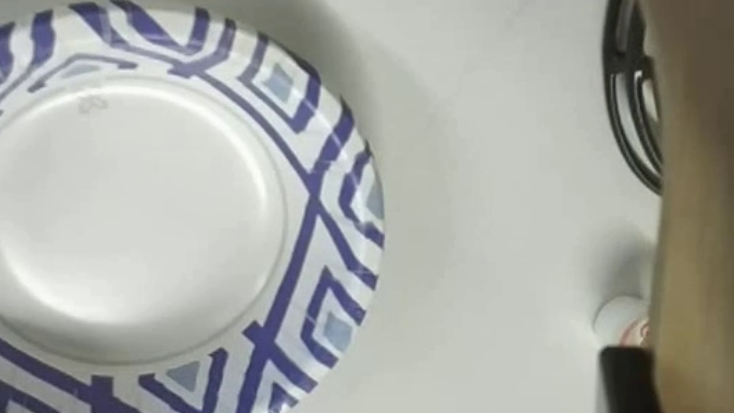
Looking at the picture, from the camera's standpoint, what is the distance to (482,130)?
0.384 metres

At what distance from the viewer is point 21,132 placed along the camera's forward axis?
32.5 cm

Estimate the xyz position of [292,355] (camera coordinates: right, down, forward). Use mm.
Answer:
(-25, 51, 354)

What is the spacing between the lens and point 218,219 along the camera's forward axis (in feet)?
1.169

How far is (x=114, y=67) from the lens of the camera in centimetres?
32.0

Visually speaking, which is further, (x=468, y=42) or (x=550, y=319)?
(x=550, y=319)

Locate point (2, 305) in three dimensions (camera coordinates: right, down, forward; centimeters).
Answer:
(-11.3, 3.2, 34.0)

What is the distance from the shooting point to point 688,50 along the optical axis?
0.157m

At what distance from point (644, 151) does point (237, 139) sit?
0.165m

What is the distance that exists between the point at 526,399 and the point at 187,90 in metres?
0.204

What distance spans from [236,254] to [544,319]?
14.1cm

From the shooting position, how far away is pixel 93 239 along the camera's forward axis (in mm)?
345

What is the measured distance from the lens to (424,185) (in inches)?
15.14

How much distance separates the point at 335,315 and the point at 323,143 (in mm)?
61

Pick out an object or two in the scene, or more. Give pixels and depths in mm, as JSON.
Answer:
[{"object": "stick", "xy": [718, 193], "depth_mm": 156}]

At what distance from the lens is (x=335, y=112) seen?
12.64 inches

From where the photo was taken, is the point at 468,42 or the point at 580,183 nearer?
the point at 468,42

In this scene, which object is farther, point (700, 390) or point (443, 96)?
point (443, 96)
